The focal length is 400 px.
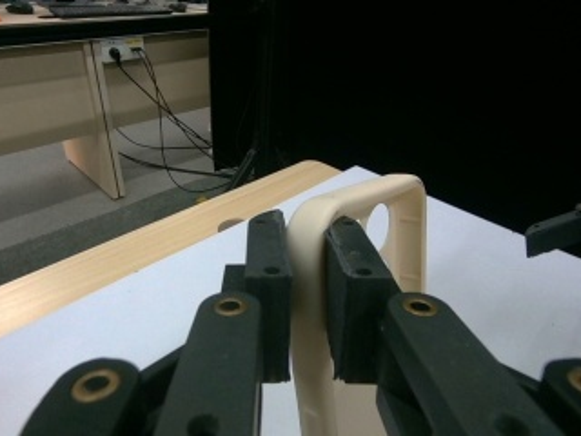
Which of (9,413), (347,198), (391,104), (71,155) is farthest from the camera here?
(71,155)

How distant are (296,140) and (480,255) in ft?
3.731

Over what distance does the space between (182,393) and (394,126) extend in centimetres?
125.5

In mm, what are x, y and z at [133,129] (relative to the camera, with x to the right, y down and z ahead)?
(-968, -543, 2373)

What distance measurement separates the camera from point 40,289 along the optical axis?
16.14 inches

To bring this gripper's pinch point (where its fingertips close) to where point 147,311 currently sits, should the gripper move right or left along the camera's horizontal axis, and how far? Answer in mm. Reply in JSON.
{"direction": "left", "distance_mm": 139}

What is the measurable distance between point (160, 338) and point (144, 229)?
8.13 inches

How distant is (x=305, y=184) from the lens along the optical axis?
64.0 centimetres

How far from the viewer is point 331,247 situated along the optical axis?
0.292 ft

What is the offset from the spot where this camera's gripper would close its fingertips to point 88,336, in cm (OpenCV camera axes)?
(-18.3, 9.8, 22.4)

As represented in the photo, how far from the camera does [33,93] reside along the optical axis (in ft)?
4.442

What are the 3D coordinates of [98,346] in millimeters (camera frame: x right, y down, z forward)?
(-166, 111, 332)

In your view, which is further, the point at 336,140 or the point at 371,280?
the point at 336,140

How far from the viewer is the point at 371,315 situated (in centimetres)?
7.7

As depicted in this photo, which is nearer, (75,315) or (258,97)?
(75,315)

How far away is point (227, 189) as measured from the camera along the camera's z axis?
161.6 cm

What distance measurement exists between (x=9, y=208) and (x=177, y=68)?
0.968m

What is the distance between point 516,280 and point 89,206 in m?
1.725

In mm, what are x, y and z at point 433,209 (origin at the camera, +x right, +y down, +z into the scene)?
(196, -11, 556)

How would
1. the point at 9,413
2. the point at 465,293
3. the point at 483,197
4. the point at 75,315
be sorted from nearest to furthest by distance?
1. the point at 9,413
2. the point at 75,315
3. the point at 465,293
4. the point at 483,197

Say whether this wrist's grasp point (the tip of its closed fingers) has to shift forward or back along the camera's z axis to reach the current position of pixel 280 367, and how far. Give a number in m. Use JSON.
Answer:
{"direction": "back", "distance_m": 0.033}

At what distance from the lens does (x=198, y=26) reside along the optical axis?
3.991 feet

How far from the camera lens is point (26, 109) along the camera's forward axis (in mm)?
1362

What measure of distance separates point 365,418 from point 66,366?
27.5 centimetres

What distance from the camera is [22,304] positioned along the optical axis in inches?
15.37

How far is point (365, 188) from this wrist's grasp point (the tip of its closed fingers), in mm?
27

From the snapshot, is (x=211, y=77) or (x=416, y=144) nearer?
(x=416, y=144)
